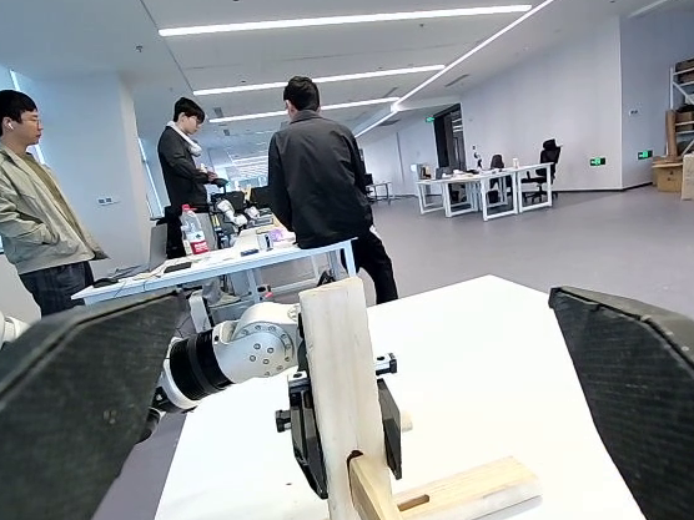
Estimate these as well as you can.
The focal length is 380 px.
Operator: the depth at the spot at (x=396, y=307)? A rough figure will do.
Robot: Depth: 83 centimeters.
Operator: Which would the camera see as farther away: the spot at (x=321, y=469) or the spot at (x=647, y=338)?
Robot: It would be the spot at (x=321, y=469).
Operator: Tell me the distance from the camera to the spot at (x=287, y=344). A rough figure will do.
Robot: 33 centimeters or so.
